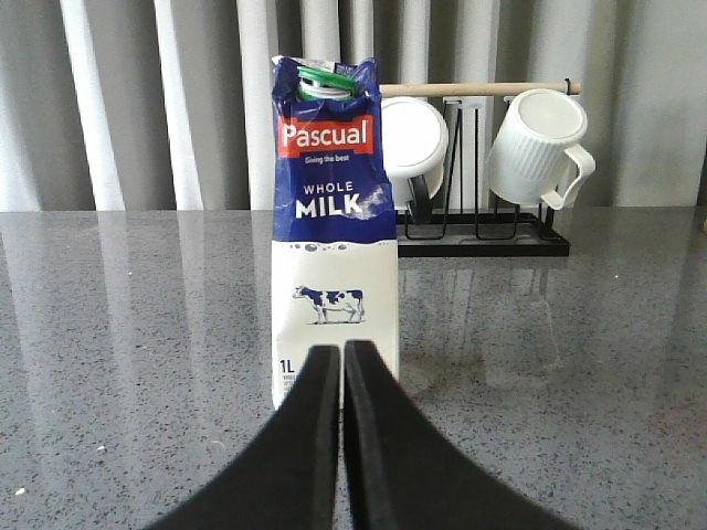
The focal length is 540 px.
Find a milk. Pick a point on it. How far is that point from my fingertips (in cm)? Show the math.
Where the fingertips would meet: pixel (351, 397), depth ~ 11.6 cm
Milk: pixel (334, 221), depth ~ 28.0 cm
Ahead = object depth - fingertip depth = 28.0 - 11.6 = 16.4 cm
Right of the fingertips ~ -1.0 cm
Down from the fingertips ~ -4.4 cm
Total distance = sqrt(ahead**2 + right**2 + down**2) = sqrt(16.4**2 + (-1.0)**2 + (-4.4)**2) = 17.0 cm
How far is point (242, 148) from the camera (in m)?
0.778
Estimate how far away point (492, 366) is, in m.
0.370
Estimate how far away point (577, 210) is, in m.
0.746
